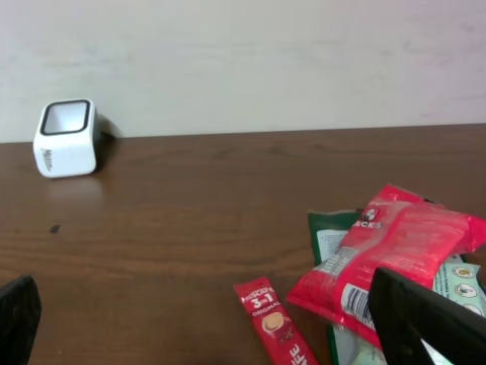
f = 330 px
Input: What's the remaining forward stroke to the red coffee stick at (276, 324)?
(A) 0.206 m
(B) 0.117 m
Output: (B)
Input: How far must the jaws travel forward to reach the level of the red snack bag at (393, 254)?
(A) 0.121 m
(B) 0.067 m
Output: (A)
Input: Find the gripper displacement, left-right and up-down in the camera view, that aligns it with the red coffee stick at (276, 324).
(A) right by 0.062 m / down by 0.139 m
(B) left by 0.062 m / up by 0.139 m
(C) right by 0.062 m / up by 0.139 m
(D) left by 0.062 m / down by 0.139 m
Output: (A)
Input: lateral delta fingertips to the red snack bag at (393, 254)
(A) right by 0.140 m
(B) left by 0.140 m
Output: (A)
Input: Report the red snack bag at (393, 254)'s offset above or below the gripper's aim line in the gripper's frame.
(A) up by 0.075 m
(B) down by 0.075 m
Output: (B)
